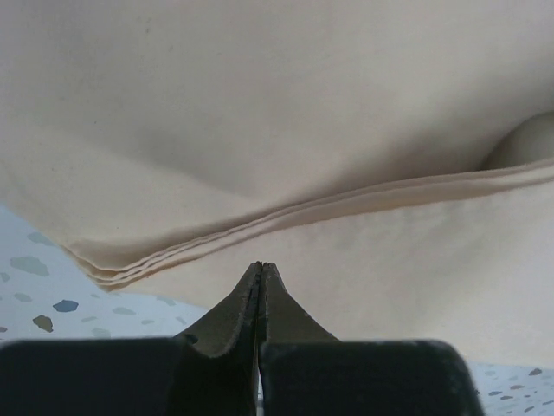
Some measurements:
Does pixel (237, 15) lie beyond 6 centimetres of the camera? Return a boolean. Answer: true
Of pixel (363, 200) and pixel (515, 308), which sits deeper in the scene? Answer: pixel (515, 308)
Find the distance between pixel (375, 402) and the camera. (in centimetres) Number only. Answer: 3.0
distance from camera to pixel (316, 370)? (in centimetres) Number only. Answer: 3.2
